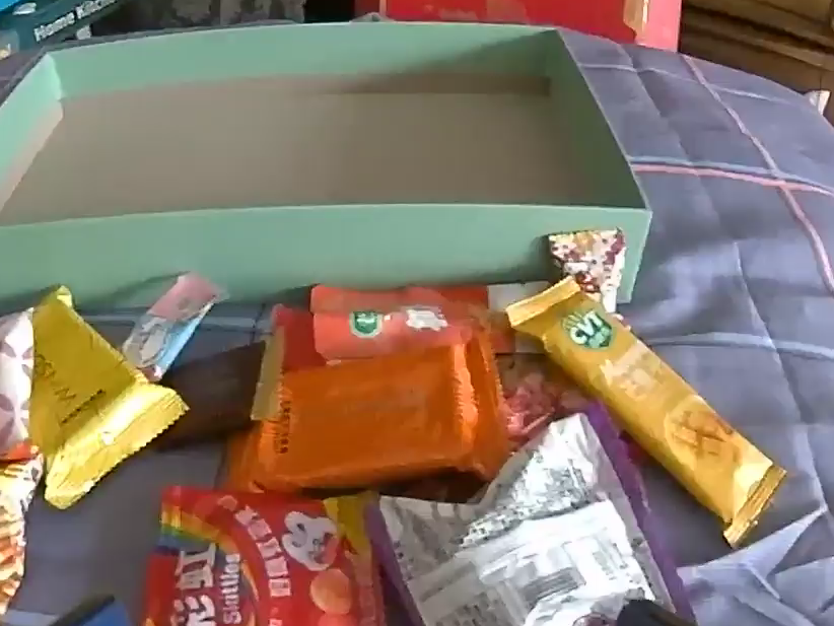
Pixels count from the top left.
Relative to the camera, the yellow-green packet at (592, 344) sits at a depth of 12 inches.
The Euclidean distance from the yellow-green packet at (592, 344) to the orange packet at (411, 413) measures 3 inches.
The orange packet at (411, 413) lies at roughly 11 inches from the camera.
